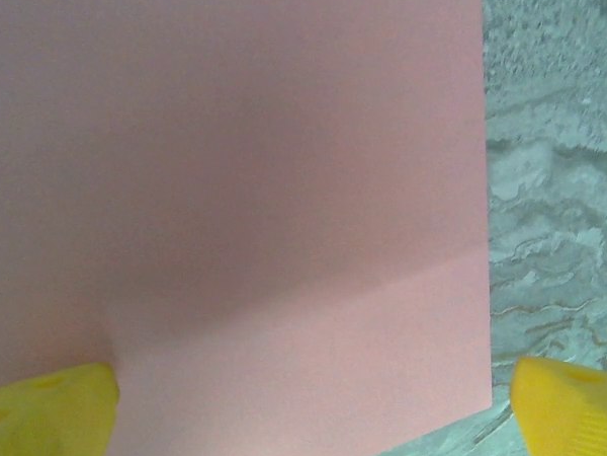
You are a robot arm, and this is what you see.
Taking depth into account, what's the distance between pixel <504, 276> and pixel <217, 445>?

roughly 4.1 inches

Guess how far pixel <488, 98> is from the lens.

roughly 4.4 inches

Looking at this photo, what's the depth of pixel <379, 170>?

roughly 4.2 inches

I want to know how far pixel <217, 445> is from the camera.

roughly 4.4 inches

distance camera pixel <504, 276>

roughly 5.1 inches

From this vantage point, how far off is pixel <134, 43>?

roughly 3.3 inches

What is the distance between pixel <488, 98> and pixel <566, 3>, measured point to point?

roughly 1.4 inches

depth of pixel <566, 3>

roughly 4.5 inches

